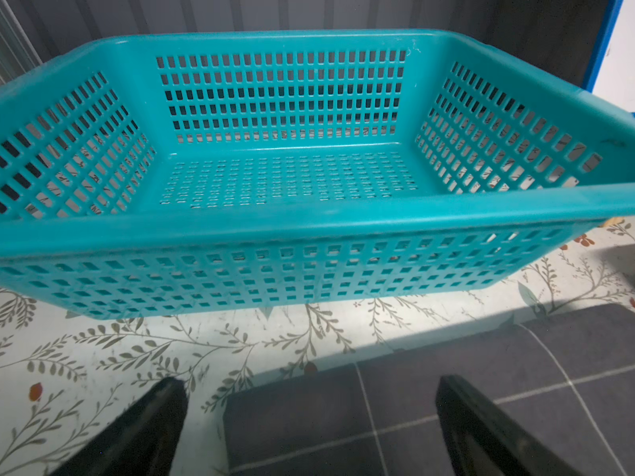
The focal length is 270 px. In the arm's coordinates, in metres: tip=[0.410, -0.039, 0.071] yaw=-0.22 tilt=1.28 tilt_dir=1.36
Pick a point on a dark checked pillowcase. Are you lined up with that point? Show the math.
Dark checked pillowcase: at (546, 371)
Where the gripper would land if it went straight down: (310, 422)
Gap right in the picture ≈ 0.120 m
Gap up in the picture ≈ 0.020 m
Picture right, in the arm's axes = (cos(yaw), sin(yaw)) = (cos(-0.22), sin(-0.22)) = (0.976, -0.218)
Picture up, in the arm's axes = (-sin(yaw), cos(yaw)) = (0.218, 0.976)
Move = gap right * picture right + gap up * picture up = 0.120 * (0.976, -0.218) + 0.020 * (0.218, 0.976) = (0.121, -0.007) m
Goal = tip + move = (0.410, -0.039) + (0.121, -0.007) = (0.531, -0.046) m
Length of the move = sqrt(0.121^2 + (-0.007)^2) = 0.121 m
Lined up (within 0.02 m)? 0.121 >= 0.02, so no
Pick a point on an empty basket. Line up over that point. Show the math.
Empty basket: at (299, 230)
Where the gripper would land if it went straight down: (310, 422)
Gap right in the picture ≈ -0.001 m
Gap up in the picture ≈ 0.028 m
Picture right, in the arm's axes = (cos(yaw), sin(yaw)) = (cos(-0.22), sin(-0.22)) = (0.976, -0.218)
Picture up, in the arm's axes = (-sin(yaw), cos(yaw)) = (0.218, 0.976)
Move = gap right * picture right + gap up * picture up = -0.001 * (0.976, -0.218) + 0.028 * (0.218, 0.976) = (0.005, 0.028) m
Goal = tip + move = (0.410, -0.039) + (0.005, 0.028) = (0.415, -0.011) m
Length of the move = sqrt(0.005^2 + 0.028^2) = 0.028 m
Lined up to begin with (within 0.02 m)? 0.028 >= 0.02, so no
